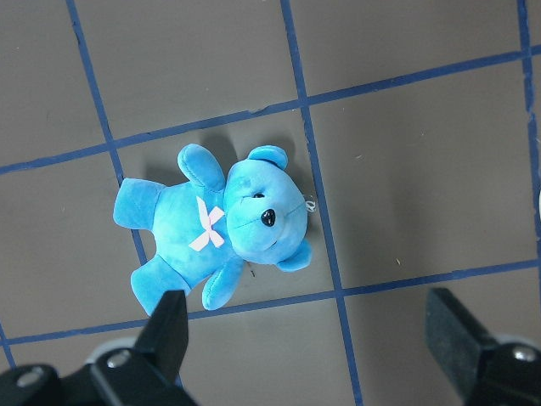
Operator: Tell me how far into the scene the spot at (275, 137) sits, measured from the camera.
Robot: 0.453 meters
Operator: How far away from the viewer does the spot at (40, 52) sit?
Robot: 0.469 meters
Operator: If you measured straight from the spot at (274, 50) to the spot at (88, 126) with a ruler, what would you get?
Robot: 0.240 meters
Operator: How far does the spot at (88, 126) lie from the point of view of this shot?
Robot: 0.476 meters
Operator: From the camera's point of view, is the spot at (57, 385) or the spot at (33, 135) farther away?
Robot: the spot at (33, 135)
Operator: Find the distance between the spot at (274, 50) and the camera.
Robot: 0.439 meters
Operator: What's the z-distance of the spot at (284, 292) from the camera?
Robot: 0.481 meters
